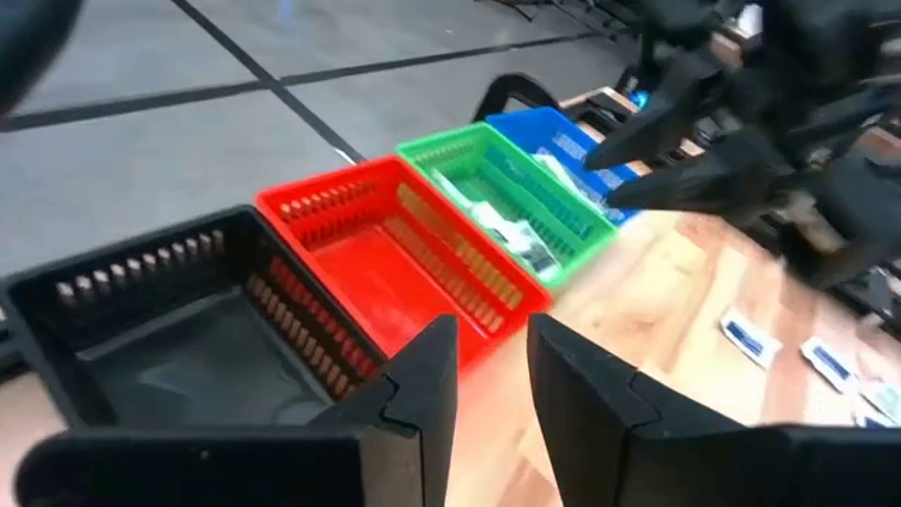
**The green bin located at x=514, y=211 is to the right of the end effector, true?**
Yes.

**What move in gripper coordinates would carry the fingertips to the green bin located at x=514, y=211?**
Right by 43 mm; down by 46 mm; forward by 303 mm.

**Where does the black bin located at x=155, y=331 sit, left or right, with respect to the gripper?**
Left.

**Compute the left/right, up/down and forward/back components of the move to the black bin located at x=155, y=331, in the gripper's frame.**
Left by 167 mm; down by 62 mm; forward by 113 mm.

